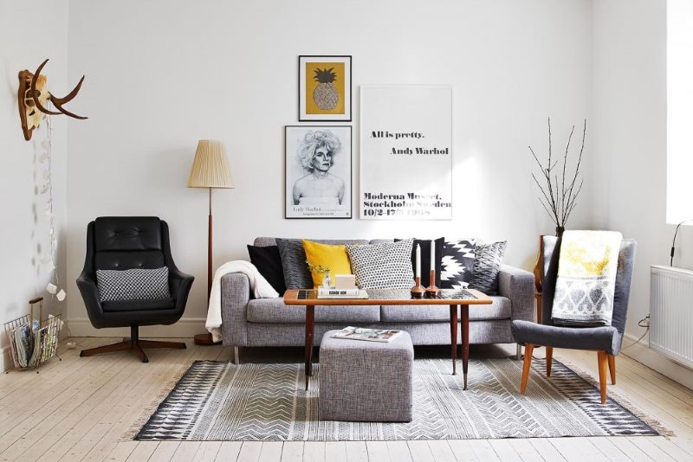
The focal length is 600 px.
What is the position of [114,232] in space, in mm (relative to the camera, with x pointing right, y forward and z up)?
(-1717, 4438, -10)

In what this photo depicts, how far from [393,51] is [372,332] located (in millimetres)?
2583

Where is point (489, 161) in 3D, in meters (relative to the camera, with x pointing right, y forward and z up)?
(1.15, 4.82, 0.56)

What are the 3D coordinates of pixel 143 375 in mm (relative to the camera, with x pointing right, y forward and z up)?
(-1256, 3705, -892)

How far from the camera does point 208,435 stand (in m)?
2.68

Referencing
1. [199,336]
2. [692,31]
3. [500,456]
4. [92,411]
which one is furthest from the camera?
[199,336]

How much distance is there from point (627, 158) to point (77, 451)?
152 inches

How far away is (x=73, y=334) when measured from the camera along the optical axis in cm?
477

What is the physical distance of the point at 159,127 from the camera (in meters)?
4.74

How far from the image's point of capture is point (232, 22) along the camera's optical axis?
15.6 feet

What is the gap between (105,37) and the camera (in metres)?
4.72

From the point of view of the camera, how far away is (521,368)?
12.5 feet

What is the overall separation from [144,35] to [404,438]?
3.72 meters

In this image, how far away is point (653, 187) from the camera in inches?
153

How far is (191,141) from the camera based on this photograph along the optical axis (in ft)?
15.6

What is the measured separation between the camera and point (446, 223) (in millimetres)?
4812

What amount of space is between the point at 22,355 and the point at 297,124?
252 cm

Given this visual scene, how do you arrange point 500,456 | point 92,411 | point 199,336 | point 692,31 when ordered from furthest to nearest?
point 199,336, point 692,31, point 92,411, point 500,456

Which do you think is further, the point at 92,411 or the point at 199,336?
the point at 199,336

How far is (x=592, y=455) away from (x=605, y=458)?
0.05 meters

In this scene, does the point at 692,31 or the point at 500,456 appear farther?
the point at 692,31

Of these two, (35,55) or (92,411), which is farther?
(35,55)

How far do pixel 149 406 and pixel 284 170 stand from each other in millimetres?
2222
